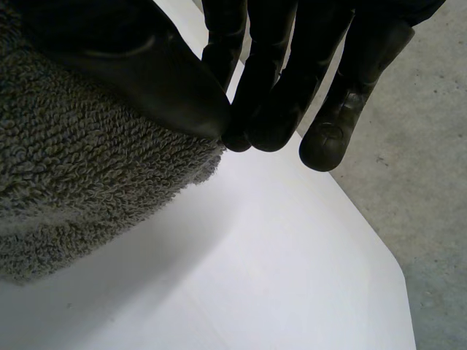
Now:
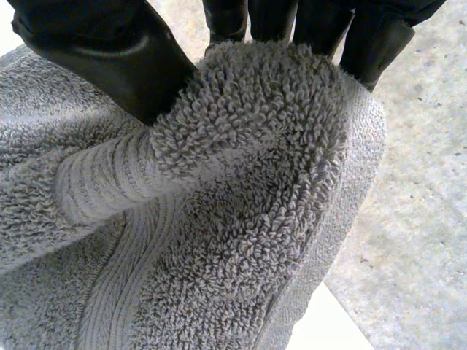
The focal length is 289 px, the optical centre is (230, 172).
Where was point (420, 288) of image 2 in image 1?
[433, 181]
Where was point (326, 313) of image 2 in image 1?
[344, 207]
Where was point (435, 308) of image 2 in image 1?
[445, 199]
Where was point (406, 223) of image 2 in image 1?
[426, 119]
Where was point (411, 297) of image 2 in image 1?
[423, 190]
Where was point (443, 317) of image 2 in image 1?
[450, 206]
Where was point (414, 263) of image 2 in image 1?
[430, 158]
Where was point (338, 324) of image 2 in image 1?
[354, 217]
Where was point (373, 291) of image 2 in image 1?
[386, 188]
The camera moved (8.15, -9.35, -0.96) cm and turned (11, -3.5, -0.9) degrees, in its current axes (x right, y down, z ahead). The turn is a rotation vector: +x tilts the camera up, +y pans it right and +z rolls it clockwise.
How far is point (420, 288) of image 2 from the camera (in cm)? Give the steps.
Match in image 1: (433, 181)
Lens distortion: small
With the camera's turn undone = (433, 181) rotated by (-11, 3.5, 0.9) degrees = (466, 243)
Shift in x = 466 - 420 = 46 px
Pixels from centre = 466 - 230 = 236 px
Depth = (focal length * move right - pixels from centre * move ahead) / shift = (289 * 8.15 - 236 * (-0.96)) / 46 = (2355.35 - (-226.56)) / 46 = 2581.91 / 46 = 56.1 cm
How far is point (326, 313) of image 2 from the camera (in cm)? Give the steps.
Match in image 1: (344, 207)
Lens distortion: small
With the camera's turn undone = (344, 207) rotated by (-11, 3.5, 0.9) degrees = (370, 269)
Shift in x = 370 - 326 = 44 px
Pixels from centre = 370 - 230 = 140 px
Depth = (focal length * move right - pixels from centre * move ahead) / shift = (289 * 8.15 - 140 * (-0.96)) / 44 = (2355.35 - (-134.4)) / 44 = 2489.75 / 44 = 56.6 cm
